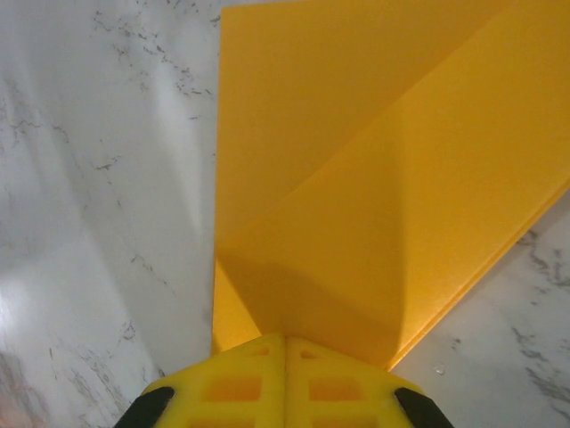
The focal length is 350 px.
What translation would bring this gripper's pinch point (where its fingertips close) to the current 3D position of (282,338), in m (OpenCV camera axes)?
(-0.001, -0.006, -0.008)

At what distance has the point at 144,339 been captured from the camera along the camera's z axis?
143 mm

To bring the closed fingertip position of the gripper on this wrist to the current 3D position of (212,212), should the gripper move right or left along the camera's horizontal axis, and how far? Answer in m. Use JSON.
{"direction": "left", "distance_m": 0.022}

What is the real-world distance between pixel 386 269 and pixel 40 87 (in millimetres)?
186

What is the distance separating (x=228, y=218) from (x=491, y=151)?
6.7 centimetres

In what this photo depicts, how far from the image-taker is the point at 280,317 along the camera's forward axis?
0.305 feet

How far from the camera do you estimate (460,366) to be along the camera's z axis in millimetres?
67

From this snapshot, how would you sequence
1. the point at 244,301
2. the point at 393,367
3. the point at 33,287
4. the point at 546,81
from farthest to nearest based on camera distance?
1. the point at 33,287
2. the point at 244,301
3. the point at 393,367
4. the point at 546,81

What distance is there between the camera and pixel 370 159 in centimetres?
7.4

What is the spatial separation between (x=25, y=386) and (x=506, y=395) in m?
0.344

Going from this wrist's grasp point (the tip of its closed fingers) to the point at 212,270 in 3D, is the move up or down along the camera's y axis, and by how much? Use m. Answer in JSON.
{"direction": "up", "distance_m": 0.019}

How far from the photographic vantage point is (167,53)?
106 millimetres

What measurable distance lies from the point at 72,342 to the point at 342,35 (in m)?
0.211

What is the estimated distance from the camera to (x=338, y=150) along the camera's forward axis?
0.255 ft

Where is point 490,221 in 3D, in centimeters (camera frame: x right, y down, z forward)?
(3.6, 0.1, 6.1)

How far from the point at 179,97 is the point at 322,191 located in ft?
0.186

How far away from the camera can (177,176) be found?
4.43 inches

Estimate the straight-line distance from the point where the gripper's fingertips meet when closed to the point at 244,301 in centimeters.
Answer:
1.9

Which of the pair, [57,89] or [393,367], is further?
[57,89]

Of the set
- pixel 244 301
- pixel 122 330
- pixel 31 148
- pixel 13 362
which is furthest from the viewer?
pixel 13 362

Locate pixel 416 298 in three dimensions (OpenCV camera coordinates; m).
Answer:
(0.027, 0.016, 0.070)

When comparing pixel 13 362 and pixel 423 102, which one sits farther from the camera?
pixel 13 362

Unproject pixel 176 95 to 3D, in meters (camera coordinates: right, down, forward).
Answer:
(-0.033, -0.037, 0.107)

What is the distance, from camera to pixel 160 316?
13.3 centimetres

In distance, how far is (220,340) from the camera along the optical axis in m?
0.110

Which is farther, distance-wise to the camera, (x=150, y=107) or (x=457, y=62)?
(x=150, y=107)

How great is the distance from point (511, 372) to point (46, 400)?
0.976 feet
